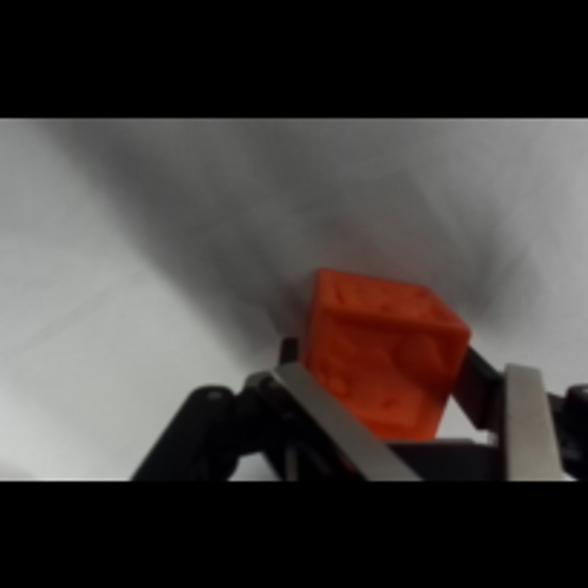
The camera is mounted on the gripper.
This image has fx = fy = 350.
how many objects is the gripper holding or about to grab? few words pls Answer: Just one
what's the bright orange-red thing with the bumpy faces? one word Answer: Cube
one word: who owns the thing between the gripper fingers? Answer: Unknown
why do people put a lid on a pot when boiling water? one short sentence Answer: The lid traps heat so the water boils faster.
The spot at (384, 237) from the red cube near (379, 358), distance? Measure in cm. Leave out the unit. Answer: 6.4
